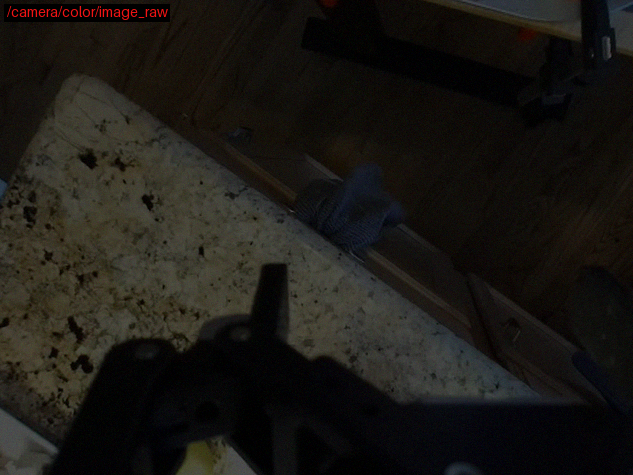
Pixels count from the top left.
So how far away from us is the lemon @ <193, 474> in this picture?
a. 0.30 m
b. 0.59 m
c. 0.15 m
b
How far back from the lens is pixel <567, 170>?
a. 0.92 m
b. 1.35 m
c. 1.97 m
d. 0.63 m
b
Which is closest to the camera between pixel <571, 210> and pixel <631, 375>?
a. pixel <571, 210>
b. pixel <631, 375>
b
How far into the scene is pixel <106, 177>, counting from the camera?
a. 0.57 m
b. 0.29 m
a
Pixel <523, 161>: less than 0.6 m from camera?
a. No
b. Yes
a
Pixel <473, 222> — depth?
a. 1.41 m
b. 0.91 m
a
